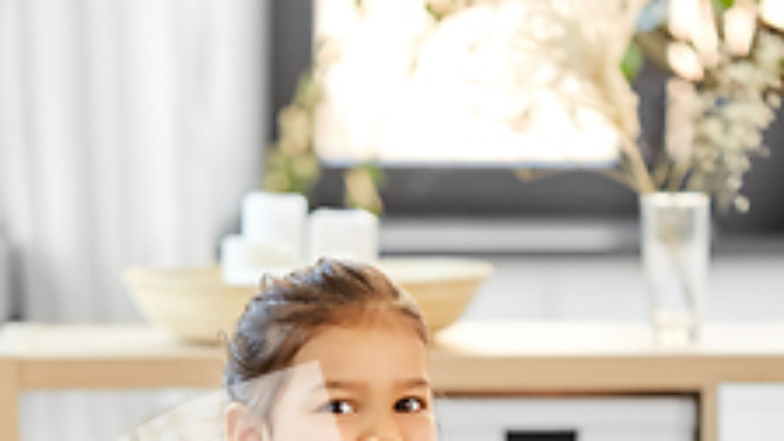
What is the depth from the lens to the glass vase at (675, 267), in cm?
446.8
